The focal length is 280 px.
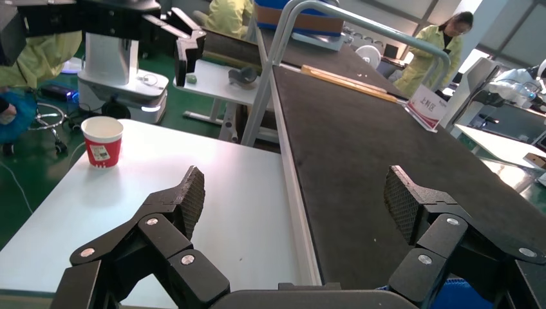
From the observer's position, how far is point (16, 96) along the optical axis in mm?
1412

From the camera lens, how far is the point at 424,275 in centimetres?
7.4

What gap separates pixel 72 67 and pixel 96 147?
2218 millimetres

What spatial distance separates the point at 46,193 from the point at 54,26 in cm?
155.1

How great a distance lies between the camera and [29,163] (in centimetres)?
151.0

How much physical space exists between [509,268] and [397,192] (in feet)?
0.181

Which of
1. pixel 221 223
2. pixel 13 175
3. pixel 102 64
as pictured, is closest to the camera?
pixel 221 223

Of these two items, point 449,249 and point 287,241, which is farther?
point 287,241

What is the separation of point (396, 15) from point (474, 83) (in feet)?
5.642

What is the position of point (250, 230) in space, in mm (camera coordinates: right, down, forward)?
(-57, 168, 650)

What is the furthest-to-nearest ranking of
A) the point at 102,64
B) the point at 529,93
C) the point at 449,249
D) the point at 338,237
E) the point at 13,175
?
the point at 529,93 → the point at 102,64 → the point at 13,175 → the point at 338,237 → the point at 449,249

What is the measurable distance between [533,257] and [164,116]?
2.547 m

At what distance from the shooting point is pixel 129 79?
2.089m

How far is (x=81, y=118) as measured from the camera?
194.0 centimetres

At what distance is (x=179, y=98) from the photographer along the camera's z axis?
2696 mm

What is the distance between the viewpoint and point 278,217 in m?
0.708

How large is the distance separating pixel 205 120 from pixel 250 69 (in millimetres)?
1131

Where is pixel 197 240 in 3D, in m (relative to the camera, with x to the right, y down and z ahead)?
(-0.161, 0.174, 0.587)

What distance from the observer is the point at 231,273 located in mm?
545

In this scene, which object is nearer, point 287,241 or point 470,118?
point 287,241

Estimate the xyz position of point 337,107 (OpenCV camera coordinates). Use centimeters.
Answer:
(19.5, -15.6, 88.1)

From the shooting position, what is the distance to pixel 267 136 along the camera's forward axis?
125.7cm

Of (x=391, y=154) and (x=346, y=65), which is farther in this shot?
(x=346, y=65)
